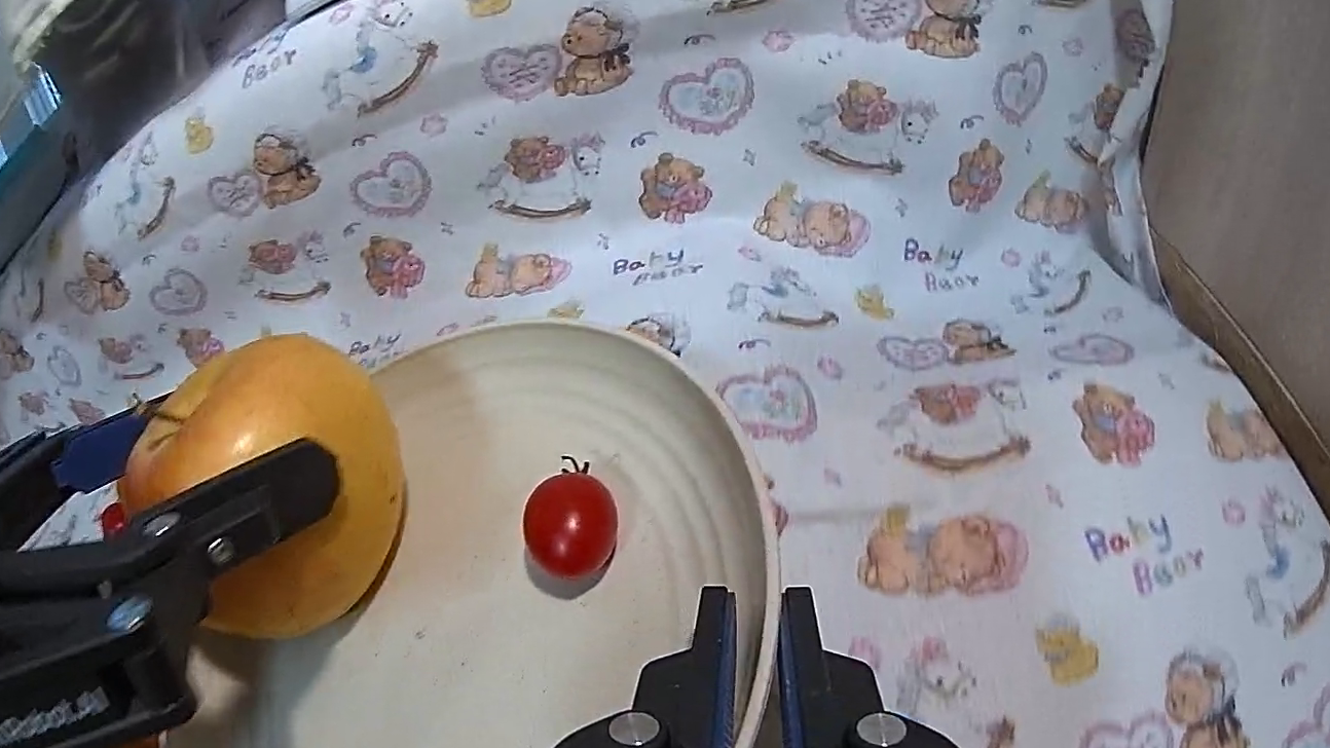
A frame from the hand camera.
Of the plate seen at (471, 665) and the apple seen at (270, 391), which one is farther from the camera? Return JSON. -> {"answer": "plate"}
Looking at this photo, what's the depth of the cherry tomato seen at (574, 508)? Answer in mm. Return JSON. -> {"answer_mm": 147}
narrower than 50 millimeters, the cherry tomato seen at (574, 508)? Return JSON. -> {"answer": true}
